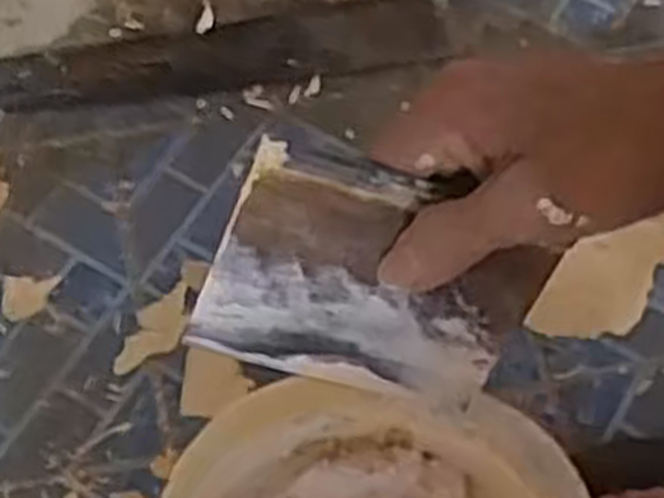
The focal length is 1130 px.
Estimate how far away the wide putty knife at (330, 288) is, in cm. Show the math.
Edges: (224, 228), (522, 327)
Real size across the view: about 11.3 cm
Size in pixels = sqrt((522 - 224)^2 + (327 - 228)^2) = 314 px
Distance from the camera = focal length * real size / size in pixels = 1130 * 11.3 / 314 = 40.7 cm
